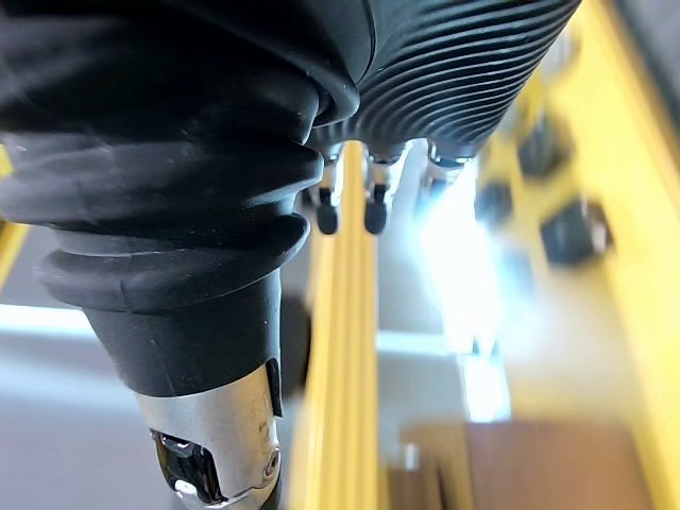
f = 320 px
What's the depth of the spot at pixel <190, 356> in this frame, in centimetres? About 6.7 centimetres
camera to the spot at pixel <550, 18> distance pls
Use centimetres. About 6.8 centimetres
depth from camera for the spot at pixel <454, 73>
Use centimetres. About 7.6 centimetres
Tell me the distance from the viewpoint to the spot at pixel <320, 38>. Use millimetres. About 49 millimetres
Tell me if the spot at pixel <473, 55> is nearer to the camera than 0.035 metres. No
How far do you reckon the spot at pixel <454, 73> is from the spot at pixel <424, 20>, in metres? About 0.018 metres
